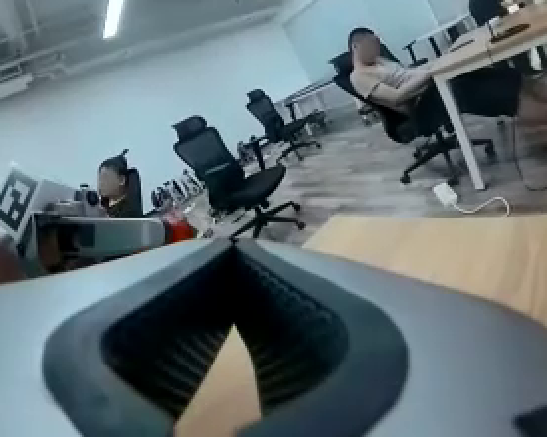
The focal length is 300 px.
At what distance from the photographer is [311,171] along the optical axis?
3.448 m

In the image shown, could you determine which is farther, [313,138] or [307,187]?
[313,138]

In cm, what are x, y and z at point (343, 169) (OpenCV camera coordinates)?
(69.5, -45.7, 299.8)

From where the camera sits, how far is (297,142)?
4687mm

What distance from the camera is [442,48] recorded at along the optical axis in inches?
149.21

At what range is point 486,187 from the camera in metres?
1.610

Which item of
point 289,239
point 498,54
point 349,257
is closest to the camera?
point 349,257

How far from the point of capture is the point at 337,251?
54.5 cm

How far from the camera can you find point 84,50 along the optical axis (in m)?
3.650

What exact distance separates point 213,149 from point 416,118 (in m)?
1.590

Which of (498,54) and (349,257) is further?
(498,54)

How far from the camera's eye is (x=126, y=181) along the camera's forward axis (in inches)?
73.79

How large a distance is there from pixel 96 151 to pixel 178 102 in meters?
1.651

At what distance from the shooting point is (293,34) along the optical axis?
18.332 feet

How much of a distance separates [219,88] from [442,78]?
4.618 metres

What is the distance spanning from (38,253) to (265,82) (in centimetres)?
612.0

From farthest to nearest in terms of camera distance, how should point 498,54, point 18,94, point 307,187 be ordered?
1. point 18,94
2. point 307,187
3. point 498,54

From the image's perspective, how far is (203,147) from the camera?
2417mm

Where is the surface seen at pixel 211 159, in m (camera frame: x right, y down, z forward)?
(-0.501, -0.460, 2.414)

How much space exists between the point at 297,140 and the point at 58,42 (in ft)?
13.692

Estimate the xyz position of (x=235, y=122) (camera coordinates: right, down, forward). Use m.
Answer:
(-0.699, -1.766, 5.418)

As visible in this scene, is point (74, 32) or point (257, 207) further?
point (74, 32)

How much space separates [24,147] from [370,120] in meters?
5.261
